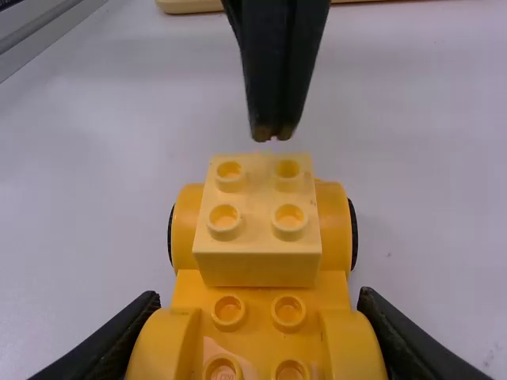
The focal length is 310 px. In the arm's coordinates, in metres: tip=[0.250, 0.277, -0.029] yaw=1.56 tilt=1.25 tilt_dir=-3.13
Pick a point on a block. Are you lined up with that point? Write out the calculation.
Block: pixel (257, 237)
Going straight down, the gripper lands at: (256, 307)
Offset right in the image ~ 0.002 m
Offset up in the image ~ 0.003 m
Image right, in the arm's axes = (cos(yaw), sin(yaw)) = (cos(1.56), sin(1.56)) = (0.011, 1.000)
Image up, in the arm's axes = (-sin(yaw), cos(yaw)) = (-1.000, 0.011)
Move = offset right * image right + offset up * image up = 0.002 * (0.011, 1.000) + 0.003 * (-1.000, 0.011) = (-0.003, 0.002) m
Goal = tip + move = (0.250, 0.277) + (-0.003, 0.002) = (0.247, 0.279) m
Distance to move = sqrt((-0.003)**2 + 0.002**2) = 0.004 m
Lined up (within 0.02 m)? 0.004 < 0.02, so yes
